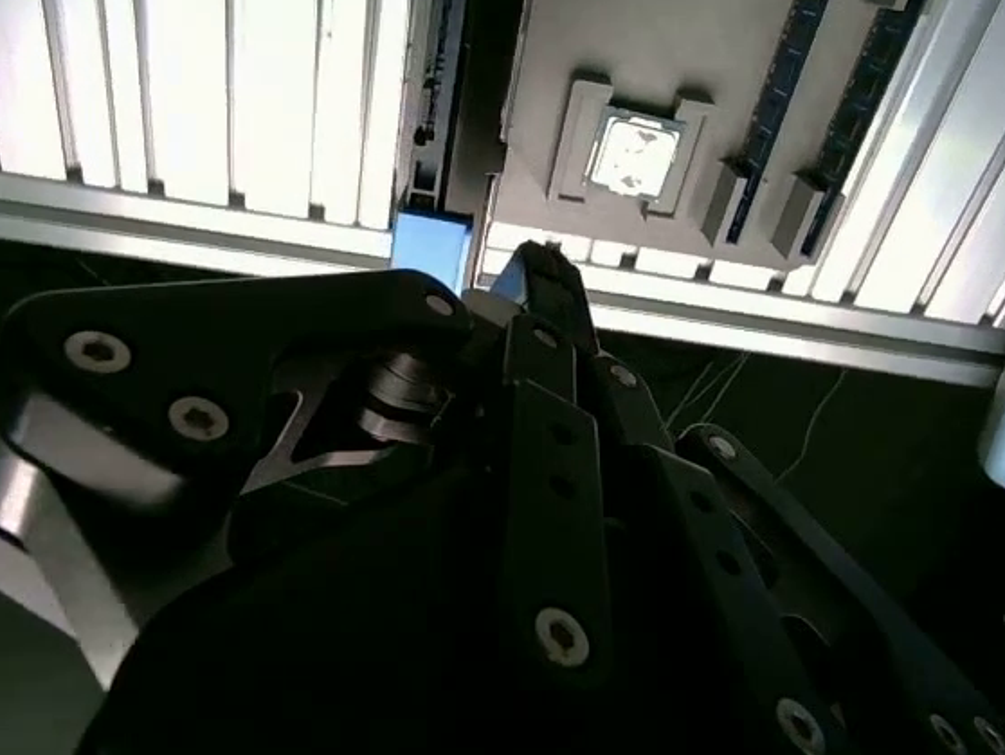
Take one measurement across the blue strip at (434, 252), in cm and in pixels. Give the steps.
Physical size ≈ 2.0 cm
Opposite edges: (393, 246), (468, 258)
Size in pixels = √((468 - 393)² + (258 - 246)²) = 76 px
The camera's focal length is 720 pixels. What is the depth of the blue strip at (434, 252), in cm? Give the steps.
Depth = focal length × physical size / size in pixels = 720 × 2.0 / 76 = 18.9 cm
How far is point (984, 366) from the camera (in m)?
0.39
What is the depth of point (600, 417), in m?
0.12
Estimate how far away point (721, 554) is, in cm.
8.7
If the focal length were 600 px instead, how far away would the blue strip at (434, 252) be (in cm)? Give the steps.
Depth = focal length × physical size / size in pixels = 600 × 2.0 / 76 = 15.8 cm
